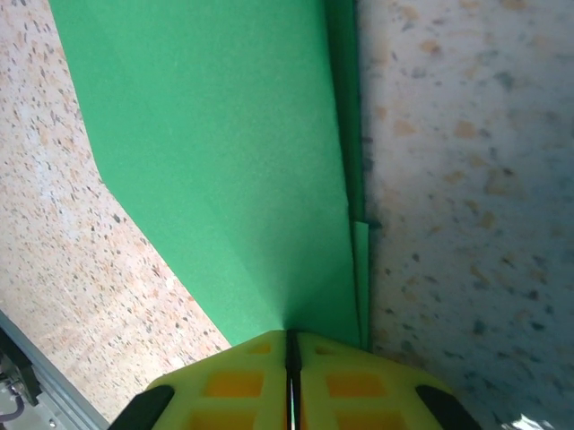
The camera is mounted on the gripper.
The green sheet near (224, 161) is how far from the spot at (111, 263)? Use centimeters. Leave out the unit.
9.2
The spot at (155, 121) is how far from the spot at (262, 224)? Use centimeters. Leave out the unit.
4.0
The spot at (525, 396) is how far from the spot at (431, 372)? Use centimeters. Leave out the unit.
1.6
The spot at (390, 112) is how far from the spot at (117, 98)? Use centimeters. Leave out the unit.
7.6
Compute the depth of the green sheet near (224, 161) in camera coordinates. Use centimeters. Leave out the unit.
8.0
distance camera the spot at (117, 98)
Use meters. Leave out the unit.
0.096
